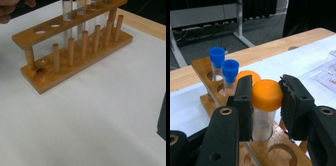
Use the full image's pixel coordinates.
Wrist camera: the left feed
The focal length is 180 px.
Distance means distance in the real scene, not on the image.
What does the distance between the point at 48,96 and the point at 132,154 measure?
149 mm

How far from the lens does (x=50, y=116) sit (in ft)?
0.90

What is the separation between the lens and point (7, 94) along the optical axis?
0.978 ft

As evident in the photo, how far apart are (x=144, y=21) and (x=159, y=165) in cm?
40.5

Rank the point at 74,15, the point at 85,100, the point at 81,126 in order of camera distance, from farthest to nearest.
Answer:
the point at 74,15
the point at 85,100
the point at 81,126

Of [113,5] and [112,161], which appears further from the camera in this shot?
[113,5]

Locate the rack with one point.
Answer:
(76, 52)

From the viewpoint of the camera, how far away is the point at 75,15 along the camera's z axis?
32.3cm

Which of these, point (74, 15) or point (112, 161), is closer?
point (112, 161)

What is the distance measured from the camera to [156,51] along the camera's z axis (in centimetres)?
40.0

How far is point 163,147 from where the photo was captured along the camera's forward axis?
0.25 m

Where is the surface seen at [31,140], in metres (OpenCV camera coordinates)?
(-0.072, 0.080, 0.244)

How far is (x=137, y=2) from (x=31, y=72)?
1435 mm

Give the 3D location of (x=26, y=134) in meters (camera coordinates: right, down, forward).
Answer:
(-0.081, 0.074, 0.249)

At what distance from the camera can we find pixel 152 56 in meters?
0.39

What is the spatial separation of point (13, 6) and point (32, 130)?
0.649 ft

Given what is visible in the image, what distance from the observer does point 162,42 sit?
1.379 ft

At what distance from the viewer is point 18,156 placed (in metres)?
0.23
